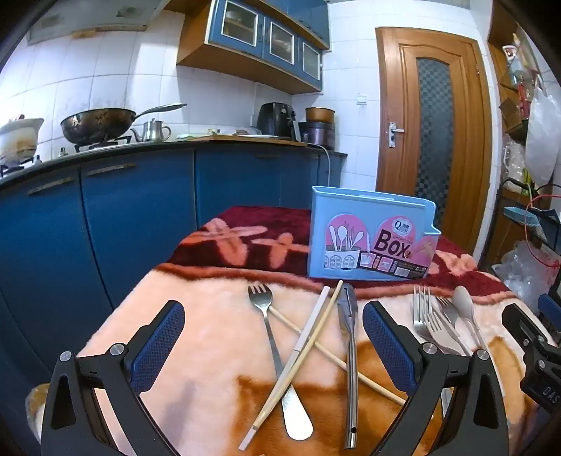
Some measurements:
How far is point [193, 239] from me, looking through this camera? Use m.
Roughly 0.345 meters
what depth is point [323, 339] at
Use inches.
Roughly 6.7 inches
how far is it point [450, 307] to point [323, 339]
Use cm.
Roughly 16.7 centimeters
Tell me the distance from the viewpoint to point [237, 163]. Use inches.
Roughly 31.4 inches
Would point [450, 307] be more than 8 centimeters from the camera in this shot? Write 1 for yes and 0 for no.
1
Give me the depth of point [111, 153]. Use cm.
Roughly 42.5 centimeters
